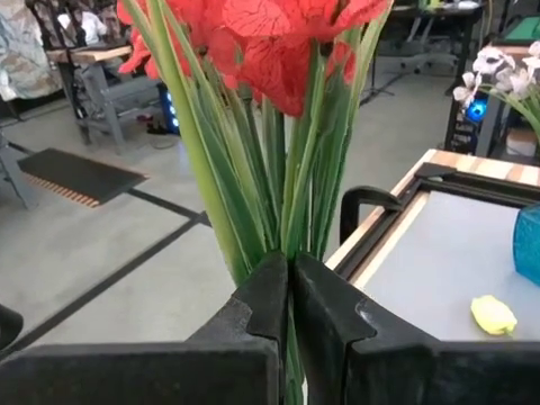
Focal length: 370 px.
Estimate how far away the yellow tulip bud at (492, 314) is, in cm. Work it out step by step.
Physical size ≈ 3.7 cm
Opposite edges: (480, 326), (503, 304)
Size in pixels = √((503 - 480)² + (326 - 304)²) = 32 px
Depth = focal length · physical size / size in pixels = 370 · 3.7 / 32 = 42.8 cm
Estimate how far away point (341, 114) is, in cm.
10.6
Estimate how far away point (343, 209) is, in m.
0.640
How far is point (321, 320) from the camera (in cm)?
7.3
